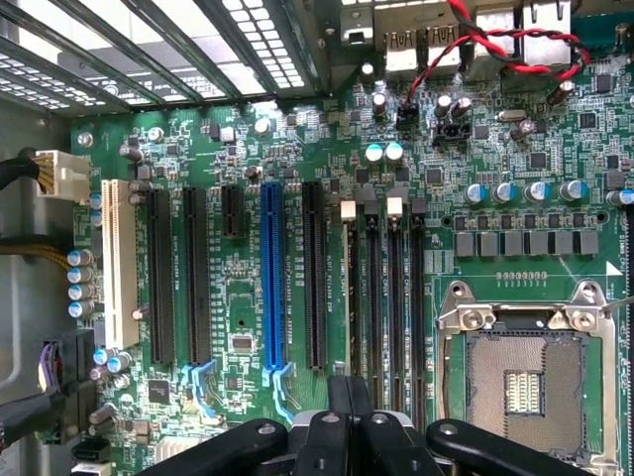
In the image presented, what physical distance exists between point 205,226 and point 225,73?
7.6 cm

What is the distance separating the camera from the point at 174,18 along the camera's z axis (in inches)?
4.97

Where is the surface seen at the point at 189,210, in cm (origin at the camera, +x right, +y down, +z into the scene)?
(-6.5, -1.6, 20.0)

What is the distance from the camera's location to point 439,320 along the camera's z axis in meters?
0.18

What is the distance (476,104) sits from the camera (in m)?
0.18

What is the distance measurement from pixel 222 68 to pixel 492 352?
17.6 cm

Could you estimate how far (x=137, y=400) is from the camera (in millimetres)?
212

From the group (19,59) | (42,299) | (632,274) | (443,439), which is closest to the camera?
(443,439)

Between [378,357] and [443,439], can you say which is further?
[378,357]

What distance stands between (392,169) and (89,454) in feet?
0.73

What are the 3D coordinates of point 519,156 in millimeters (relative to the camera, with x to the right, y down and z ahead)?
(94, -40, 180)

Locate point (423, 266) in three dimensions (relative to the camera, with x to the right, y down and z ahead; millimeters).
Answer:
(51, 11, 187)

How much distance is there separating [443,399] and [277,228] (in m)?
0.11

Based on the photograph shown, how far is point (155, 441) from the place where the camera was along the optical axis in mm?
211

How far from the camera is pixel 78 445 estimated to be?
0.694 feet

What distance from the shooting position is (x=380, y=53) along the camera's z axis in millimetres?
186

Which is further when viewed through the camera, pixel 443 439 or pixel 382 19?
pixel 382 19

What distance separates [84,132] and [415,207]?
7.20 inches

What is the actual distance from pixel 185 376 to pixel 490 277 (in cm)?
16.1

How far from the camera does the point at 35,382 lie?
0.645 ft

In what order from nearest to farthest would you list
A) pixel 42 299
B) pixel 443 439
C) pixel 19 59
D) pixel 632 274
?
pixel 443 439
pixel 19 59
pixel 632 274
pixel 42 299

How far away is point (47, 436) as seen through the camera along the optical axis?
0.18 metres

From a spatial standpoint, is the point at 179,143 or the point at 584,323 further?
the point at 179,143
